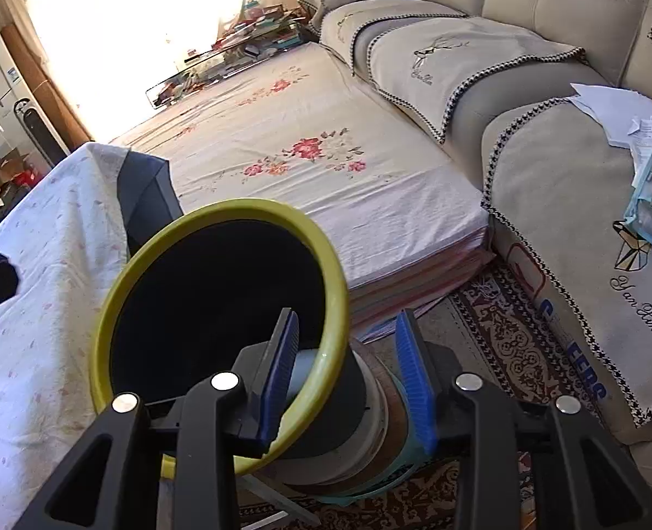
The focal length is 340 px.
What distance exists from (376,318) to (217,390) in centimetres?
82.7

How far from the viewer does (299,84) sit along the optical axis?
1.543 meters

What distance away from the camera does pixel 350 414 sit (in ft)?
1.210

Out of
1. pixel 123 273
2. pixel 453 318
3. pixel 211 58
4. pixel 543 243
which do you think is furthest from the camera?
pixel 211 58

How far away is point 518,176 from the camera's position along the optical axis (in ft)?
1.832

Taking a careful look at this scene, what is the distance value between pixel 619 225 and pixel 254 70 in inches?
86.28

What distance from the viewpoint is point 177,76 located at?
81.99 inches

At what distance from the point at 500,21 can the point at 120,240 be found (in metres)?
1.430

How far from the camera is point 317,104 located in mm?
1350

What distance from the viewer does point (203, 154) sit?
139.0 centimetres

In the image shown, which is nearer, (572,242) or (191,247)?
(191,247)

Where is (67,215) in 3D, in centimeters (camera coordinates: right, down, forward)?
(-30.9, -4.9, 31.0)

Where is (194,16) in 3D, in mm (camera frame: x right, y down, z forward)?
(-1069, -1890, 1948)

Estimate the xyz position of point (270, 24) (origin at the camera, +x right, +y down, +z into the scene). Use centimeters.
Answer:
(-42.8, -168.9, 193.2)

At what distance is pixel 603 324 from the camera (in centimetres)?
40.8

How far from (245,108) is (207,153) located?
14.75 inches

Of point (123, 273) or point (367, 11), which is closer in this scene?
point (123, 273)

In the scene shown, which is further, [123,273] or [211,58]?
[211,58]

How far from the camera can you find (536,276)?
67.4 centimetres

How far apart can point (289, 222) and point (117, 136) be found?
2.739 meters

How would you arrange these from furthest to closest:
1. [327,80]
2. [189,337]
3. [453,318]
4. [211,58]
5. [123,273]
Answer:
[211,58], [327,80], [453,318], [189,337], [123,273]

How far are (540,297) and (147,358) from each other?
0.789m

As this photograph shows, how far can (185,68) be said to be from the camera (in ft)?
6.894
